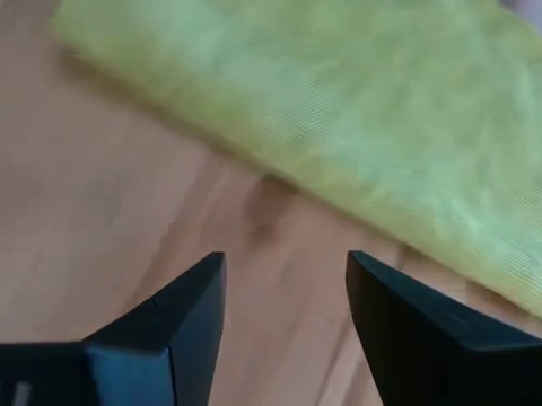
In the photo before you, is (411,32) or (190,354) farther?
(411,32)

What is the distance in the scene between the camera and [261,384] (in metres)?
0.139

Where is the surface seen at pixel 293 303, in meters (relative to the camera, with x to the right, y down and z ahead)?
(0.009, 0.041, 0.149)

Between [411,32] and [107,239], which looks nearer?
[107,239]

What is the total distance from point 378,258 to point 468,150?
0.081 m

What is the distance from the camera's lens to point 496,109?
210 millimetres

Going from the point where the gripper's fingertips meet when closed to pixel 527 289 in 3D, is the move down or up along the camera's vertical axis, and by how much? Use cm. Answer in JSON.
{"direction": "down", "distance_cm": 2.8}

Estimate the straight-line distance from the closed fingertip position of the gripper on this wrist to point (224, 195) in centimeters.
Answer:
4.7

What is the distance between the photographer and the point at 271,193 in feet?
0.498

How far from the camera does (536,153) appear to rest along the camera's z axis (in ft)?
0.714

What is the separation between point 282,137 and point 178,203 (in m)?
0.053

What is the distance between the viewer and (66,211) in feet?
0.394

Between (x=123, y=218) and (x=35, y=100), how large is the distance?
50 mm

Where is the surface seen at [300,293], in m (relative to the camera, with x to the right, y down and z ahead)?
(0.012, 0.037, 0.151)

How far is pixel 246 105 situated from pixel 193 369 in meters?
0.111

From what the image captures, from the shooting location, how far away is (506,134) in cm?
21.1

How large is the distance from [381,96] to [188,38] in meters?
0.094

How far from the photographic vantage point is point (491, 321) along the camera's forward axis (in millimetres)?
67

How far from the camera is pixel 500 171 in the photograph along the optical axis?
204mm

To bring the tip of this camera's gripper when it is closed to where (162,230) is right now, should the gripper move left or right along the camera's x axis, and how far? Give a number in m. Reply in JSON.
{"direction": "left", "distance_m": 0.045}

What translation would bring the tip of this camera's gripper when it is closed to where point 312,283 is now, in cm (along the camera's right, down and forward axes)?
(1.2, 1.5, 4.4)

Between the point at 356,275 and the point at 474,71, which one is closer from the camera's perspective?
the point at 356,275

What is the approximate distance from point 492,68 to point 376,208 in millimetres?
119

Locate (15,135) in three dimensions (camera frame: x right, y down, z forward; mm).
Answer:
(-86, -22, 117)

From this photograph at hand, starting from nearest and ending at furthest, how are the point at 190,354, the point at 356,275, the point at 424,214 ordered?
the point at 190,354 < the point at 356,275 < the point at 424,214

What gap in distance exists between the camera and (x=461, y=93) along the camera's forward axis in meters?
0.201

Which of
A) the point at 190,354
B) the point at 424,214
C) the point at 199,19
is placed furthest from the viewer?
the point at 424,214
